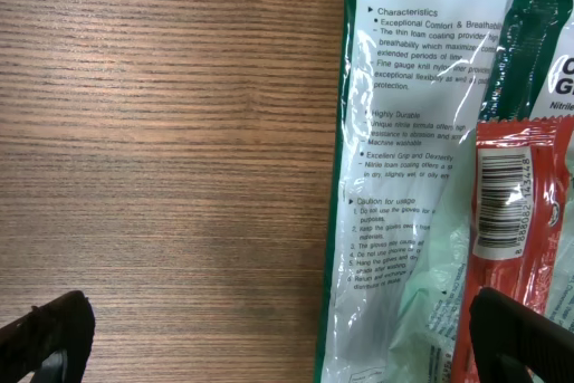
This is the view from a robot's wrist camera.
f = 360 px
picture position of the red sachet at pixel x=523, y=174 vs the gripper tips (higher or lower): Higher.
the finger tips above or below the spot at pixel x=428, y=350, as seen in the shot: Above.
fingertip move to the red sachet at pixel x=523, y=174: 6.6cm to the right, 3.2cm up, 1.7cm forward.
